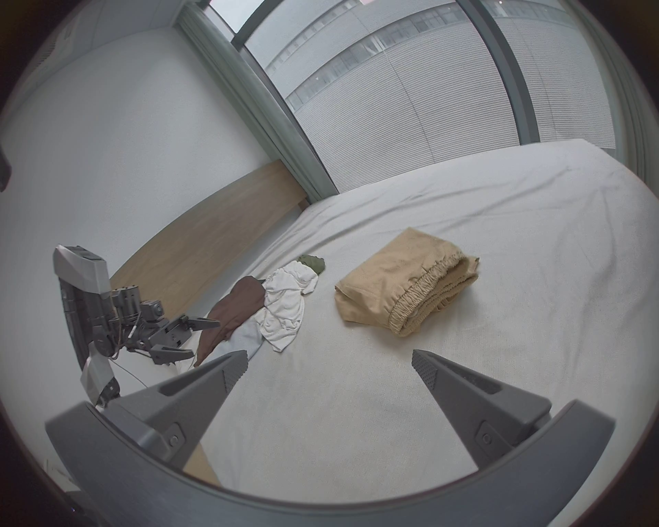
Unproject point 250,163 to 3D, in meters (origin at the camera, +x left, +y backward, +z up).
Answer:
(0.595, -1.176, 0.765)

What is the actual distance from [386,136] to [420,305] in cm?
116.4

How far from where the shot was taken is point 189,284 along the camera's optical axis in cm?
78.4

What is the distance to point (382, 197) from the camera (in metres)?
0.783

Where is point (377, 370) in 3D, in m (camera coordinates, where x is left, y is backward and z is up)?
(-0.077, -0.249, -0.168)

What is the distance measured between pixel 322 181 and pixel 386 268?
44.73 inches

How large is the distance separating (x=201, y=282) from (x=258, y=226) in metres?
0.497

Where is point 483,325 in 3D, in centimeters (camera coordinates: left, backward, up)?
(-22.7, -20.1, -9.0)

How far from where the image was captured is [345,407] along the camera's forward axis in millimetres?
226

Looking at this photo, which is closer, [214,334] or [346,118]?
[214,334]

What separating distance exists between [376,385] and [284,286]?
368 mm

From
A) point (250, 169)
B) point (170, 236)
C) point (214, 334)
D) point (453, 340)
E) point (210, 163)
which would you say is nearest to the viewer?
point (453, 340)

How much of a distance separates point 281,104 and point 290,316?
1.479m

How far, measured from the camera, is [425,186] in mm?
645

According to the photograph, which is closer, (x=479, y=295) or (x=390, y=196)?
(x=479, y=295)

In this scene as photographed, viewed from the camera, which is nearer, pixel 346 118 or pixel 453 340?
pixel 453 340

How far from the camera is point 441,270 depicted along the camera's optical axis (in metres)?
0.229

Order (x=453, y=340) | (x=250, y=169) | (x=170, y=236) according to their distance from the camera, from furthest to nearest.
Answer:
(x=250, y=169), (x=170, y=236), (x=453, y=340)

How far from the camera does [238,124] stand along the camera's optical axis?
108.3 centimetres

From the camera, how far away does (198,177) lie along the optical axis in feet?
2.926

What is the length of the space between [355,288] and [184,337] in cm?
35.0

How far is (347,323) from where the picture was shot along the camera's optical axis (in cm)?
35.8

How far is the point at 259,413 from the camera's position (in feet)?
0.898
